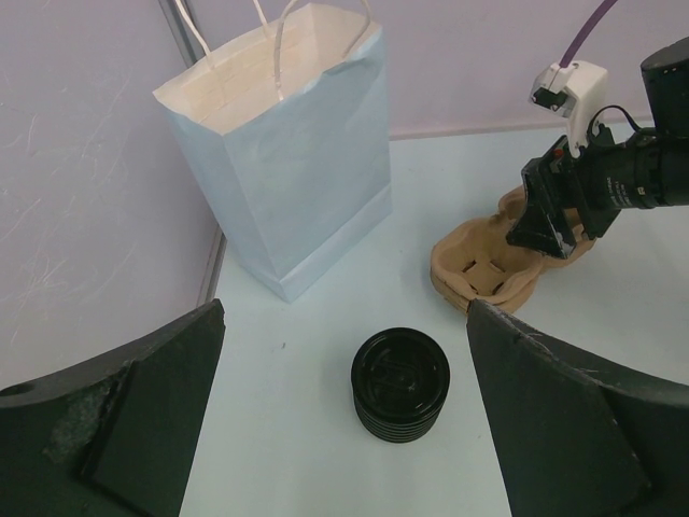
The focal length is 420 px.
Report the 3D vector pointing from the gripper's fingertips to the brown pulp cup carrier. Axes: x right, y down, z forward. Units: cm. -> [15.4, -1.5, 35.5]
